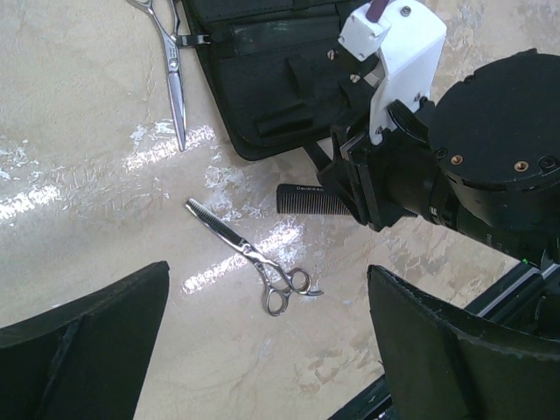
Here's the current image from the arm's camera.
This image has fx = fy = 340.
Quick one: depth of the point at (x=504, y=98)?
132 millimeters
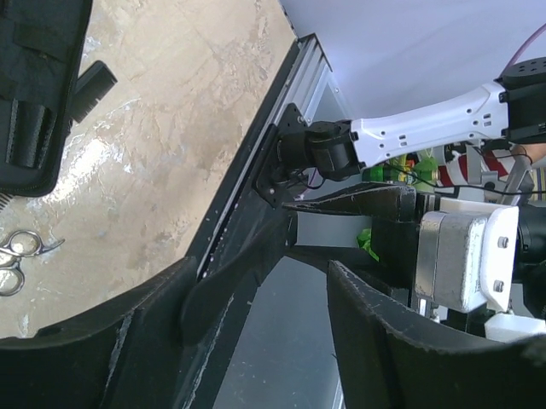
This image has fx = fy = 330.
Quick one: depth of the point at (x=370, y=75)?
749 millimeters
